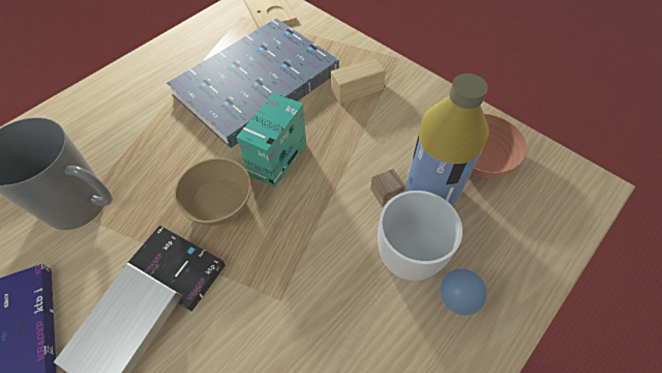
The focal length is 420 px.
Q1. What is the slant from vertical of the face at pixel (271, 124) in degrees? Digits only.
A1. 90

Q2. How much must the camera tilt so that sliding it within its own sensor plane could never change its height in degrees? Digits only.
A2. 33

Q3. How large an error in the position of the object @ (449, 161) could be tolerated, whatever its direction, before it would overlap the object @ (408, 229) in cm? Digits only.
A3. 0.8

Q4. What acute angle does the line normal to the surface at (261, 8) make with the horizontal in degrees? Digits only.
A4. 89

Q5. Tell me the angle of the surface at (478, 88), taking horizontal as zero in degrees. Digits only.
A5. 0

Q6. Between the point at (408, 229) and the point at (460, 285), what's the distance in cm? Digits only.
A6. 9.7

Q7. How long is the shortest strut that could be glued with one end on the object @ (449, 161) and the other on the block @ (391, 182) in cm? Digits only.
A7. 0.4

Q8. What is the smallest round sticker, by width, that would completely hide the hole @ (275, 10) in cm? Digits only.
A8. 2.9

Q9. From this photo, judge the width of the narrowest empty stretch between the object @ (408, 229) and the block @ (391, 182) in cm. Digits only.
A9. 2.1

